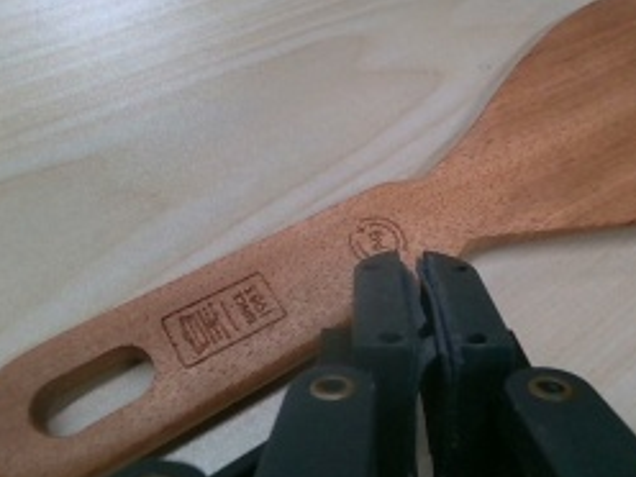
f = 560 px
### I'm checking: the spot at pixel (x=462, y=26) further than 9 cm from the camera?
Yep.

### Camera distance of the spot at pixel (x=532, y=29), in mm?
Approx. 168 mm.

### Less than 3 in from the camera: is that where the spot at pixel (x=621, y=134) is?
Nope.

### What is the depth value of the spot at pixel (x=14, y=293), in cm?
Approx. 11.0 cm.

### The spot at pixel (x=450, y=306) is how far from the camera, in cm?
Approx. 7.6 cm.

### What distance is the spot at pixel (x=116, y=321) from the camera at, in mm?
Approx. 103 mm.

